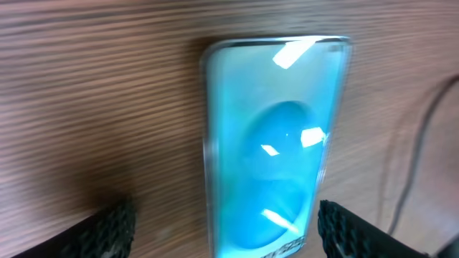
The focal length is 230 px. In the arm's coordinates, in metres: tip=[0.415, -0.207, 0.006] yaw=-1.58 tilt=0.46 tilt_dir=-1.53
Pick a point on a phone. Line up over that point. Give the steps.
Phone: at (275, 76)
Going straight down, the gripper lands at: (213, 190)
Gap right in the image ≈ 0.027 m
Gap up in the image ≈ 0.050 m
Image right, in the arm's axes = (cos(yaw), sin(yaw)) = (cos(-1.58), sin(-1.58)) = (-0.009, -1.000)
Image up, in the arm's axes = (-sin(yaw), cos(yaw)) = (1.000, -0.009)
Move = gap right × image right + gap up × image up = 0.027 × (-0.009, -1.000) + 0.050 × (1.000, -0.009) = (0.050, -0.027) m
New position = tip + move = (0.415, -0.207) + (0.050, -0.027) = (0.465, -0.234) m
Distance to move = √(0.050² + (-0.027)²) = 0.057 m
Already lined up (within 0.02 m)? 0.057 ≥ 0.02, so no
